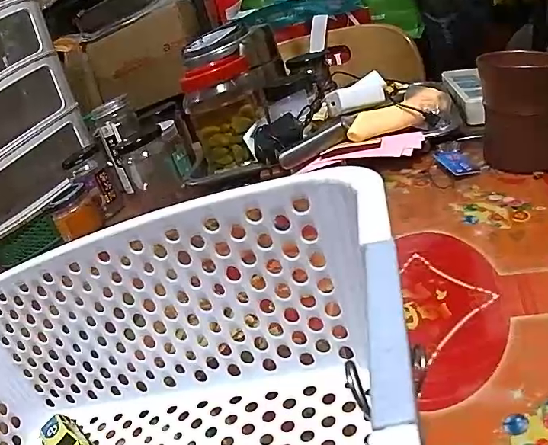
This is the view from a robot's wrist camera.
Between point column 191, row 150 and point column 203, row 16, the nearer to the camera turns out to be point column 191, row 150.
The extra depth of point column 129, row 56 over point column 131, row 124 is 331 mm.
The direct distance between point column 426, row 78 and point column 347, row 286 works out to 848 mm.
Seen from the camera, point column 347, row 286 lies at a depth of 226 mm.
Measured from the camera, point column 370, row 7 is 936 mm away.
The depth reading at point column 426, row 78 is 947 mm.
